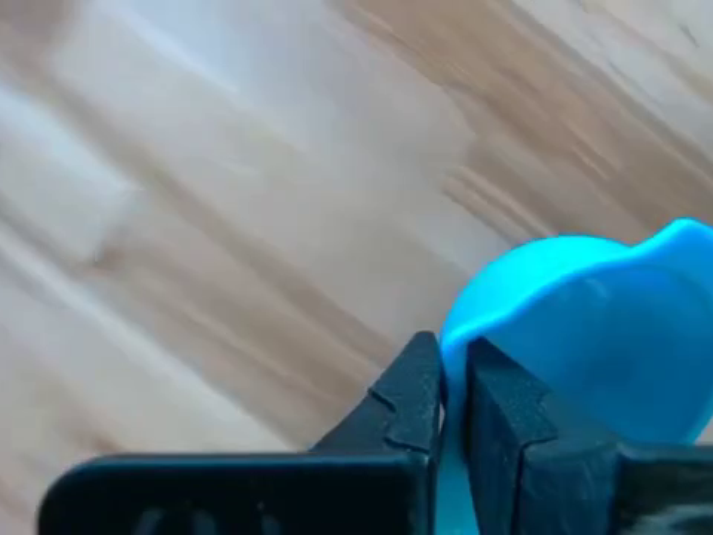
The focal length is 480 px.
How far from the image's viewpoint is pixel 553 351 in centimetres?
11.2

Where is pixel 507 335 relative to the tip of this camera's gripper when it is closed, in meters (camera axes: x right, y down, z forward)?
(0.014, -0.003, 0.001)

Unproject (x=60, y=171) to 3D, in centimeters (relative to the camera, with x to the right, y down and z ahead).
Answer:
(-10.6, -3.4, 18.2)

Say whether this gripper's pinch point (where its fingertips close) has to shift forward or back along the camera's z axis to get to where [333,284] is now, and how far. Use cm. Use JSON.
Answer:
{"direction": "forward", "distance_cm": 6.1}

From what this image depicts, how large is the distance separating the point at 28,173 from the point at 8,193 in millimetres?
12

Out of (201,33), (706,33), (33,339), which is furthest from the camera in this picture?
(33,339)

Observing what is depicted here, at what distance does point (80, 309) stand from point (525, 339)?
0.161m

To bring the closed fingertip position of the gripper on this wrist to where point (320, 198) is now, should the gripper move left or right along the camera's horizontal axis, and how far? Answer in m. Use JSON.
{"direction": "left", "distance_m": 0.033}

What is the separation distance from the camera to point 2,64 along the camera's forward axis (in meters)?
0.181

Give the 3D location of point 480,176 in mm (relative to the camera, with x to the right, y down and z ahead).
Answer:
(41, -30, 156)

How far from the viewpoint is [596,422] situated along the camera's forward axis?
0.063 meters

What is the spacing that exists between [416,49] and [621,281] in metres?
0.098

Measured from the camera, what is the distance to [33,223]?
186 mm

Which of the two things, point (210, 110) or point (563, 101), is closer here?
point (563, 101)

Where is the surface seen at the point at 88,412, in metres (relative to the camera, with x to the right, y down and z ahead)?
(-0.101, 0.055, 0.191)

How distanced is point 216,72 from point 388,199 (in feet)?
0.239

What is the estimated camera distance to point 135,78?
17.3 centimetres

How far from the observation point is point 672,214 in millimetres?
146

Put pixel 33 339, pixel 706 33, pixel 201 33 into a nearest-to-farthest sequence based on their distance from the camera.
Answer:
pixel 706 33 < pixel 201 33 < pixel 33 339

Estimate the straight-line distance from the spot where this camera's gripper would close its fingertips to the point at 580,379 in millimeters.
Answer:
36

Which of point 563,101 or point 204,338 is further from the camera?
point 204,338

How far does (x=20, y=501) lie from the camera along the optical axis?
201 millimetres

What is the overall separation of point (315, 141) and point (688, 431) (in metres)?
0.136

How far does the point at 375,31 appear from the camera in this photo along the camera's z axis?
15.7cm

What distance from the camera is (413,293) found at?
164 millimetres

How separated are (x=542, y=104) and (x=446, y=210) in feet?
0.150
